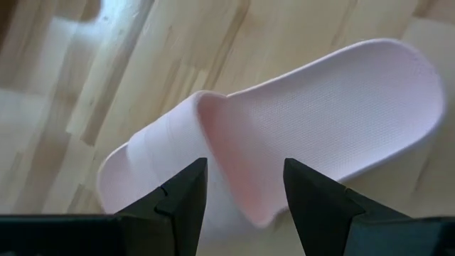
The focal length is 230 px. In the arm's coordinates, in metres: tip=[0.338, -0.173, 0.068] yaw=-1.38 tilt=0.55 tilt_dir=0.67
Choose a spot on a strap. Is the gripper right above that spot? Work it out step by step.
Strap: pixel (167, 143)
Going straight down, the gripper lands at: (270, 166)
Error right in the image ~ -0.056 m
Error up in the image ~ 0.016 m
Image right, in the arm's axes = (cos(yaw), sin(yaw)) = (cos(-1.38), sin(-1.38)) = (0.190, -0.982)
Image up, in the arm's axes = (-sin(yaw), cos(yaw)) = (0.982, 0.190)
Move = error right * image right + error up * image up = -0.056 * (0.190, -0.982) + 0.016 * (0.982, 0.190) = (0.005, 0.058) m
New position = tip + move = (0.338, -0.173) + (0.005, 0.058) = (0.343, -0.115) m
Length of the move = sqrt(0.005**2 + 0.058**2) = 0.058 m
Lined up (within 0.02 m)? 0.058 >= 0.02, so no
